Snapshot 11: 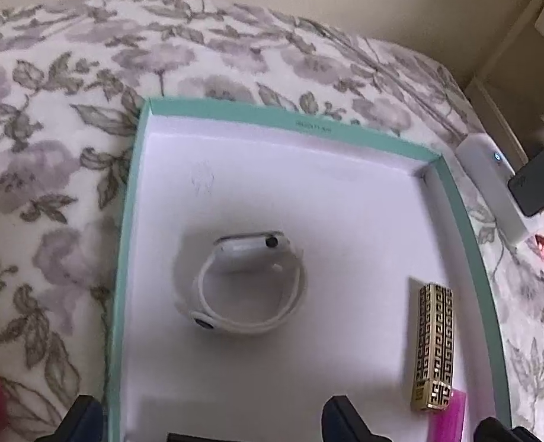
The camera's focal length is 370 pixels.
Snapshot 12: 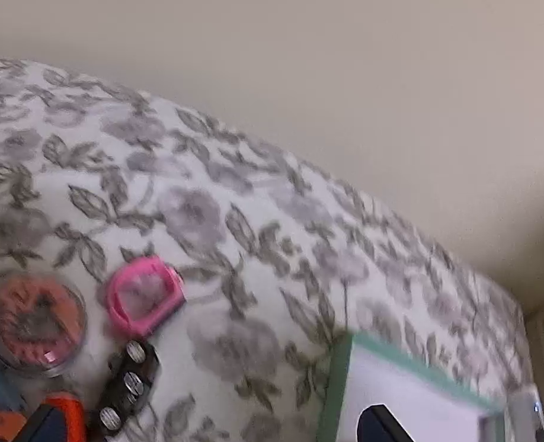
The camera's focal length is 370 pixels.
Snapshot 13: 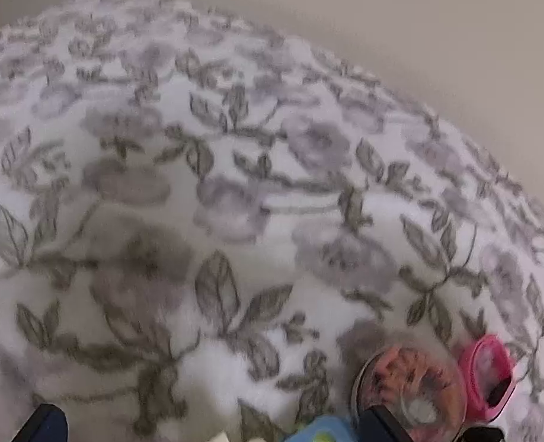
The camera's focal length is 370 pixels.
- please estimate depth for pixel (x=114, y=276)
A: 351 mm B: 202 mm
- B
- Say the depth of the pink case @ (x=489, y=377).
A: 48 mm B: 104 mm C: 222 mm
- C
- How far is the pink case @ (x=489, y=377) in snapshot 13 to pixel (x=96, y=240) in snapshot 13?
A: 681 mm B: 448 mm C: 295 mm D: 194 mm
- C
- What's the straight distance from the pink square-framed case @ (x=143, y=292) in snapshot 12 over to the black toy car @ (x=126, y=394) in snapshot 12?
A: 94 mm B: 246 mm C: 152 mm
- A
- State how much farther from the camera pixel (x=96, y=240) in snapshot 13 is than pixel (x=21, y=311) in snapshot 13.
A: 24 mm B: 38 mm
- B
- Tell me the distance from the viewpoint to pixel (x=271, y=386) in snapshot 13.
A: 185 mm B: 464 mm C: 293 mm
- A
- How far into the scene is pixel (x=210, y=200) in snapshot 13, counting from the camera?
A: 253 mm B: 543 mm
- A
